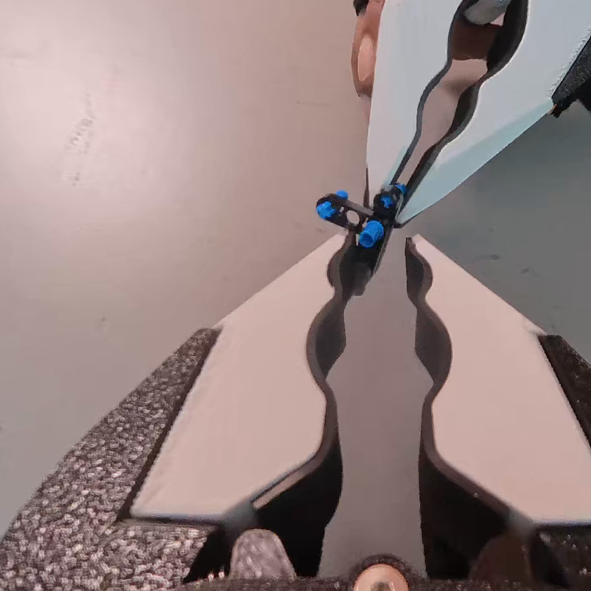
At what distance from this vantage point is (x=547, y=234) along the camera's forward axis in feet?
0.729

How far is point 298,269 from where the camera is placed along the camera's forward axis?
11.8 cm

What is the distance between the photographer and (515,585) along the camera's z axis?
49mm

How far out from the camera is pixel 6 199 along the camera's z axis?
21.0cm

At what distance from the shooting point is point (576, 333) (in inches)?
7.82

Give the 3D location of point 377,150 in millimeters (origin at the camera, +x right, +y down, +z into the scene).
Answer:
(28, -47, 149)

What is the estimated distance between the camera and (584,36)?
13.5 centimetres

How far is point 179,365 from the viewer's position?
0.093 metres

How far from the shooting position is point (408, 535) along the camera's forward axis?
162 mm

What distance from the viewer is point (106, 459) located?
0.254 feet
